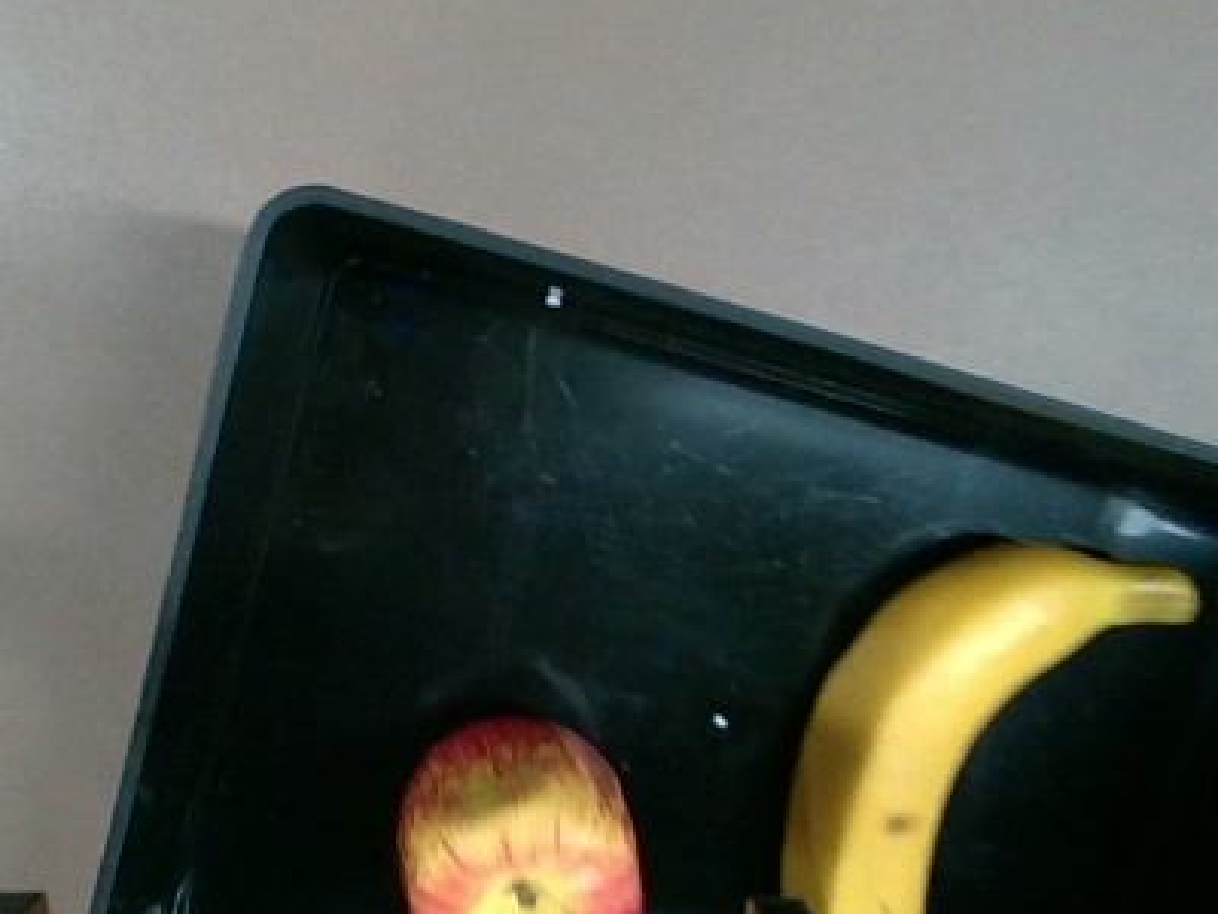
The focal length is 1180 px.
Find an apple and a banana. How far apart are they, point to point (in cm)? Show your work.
Apple: at (522, 863), depth: about 30.6 cm
Banana: at (911, 747), depth: about 33.2 cm
Difference across the image: about 11.4 cm
Depth difference = 33.2 - 30.6 = 2.6 cm
Distance = sqrt(difference across the image^2 + depth difference^2) = sqrt(11.4^2 + 2.6^2) = 11.7 cm
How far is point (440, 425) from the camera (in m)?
0.350
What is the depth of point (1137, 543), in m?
0.365
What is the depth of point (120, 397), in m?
0.345
